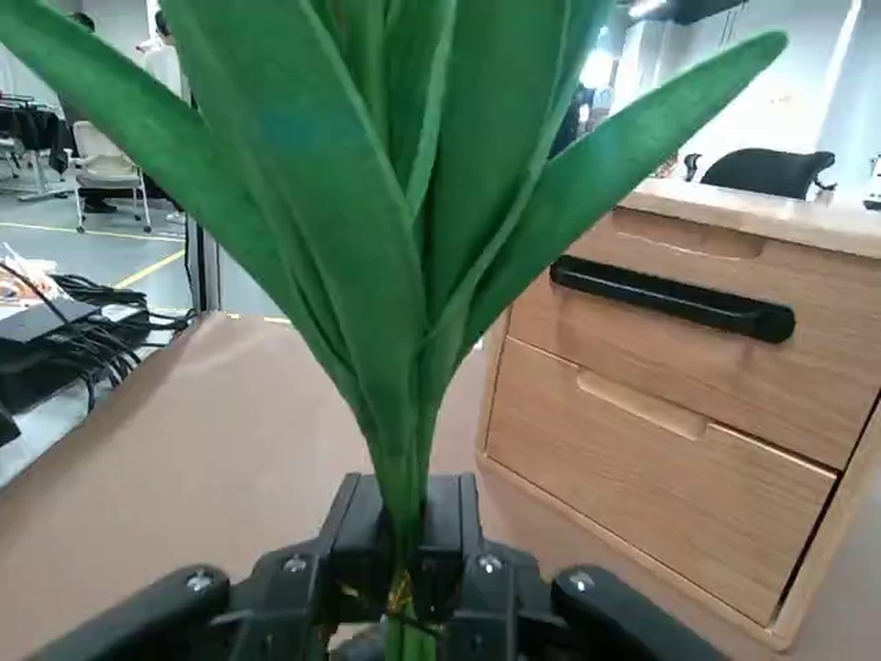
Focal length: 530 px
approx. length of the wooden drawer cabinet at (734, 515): 30 cm
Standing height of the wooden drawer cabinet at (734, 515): 15 cm
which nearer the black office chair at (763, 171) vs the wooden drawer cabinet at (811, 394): The wooden drawer cabinet
